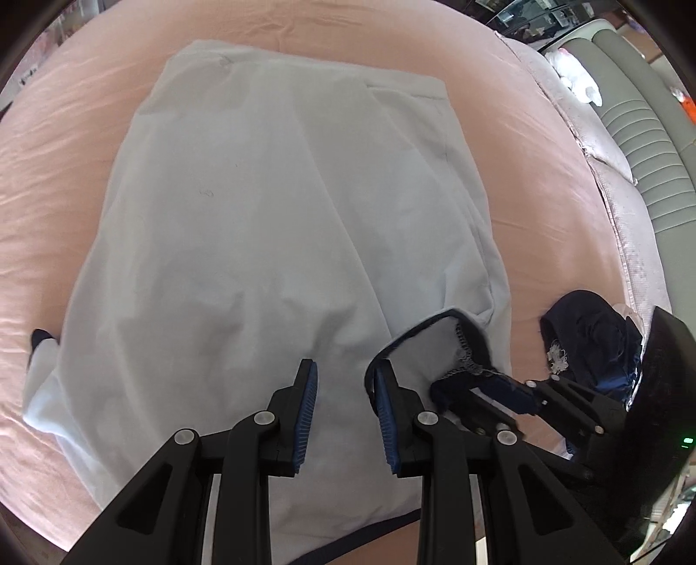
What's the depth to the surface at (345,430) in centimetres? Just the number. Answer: 16.1
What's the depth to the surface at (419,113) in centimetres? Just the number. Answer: 22.5
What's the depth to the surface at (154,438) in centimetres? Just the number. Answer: 12.6
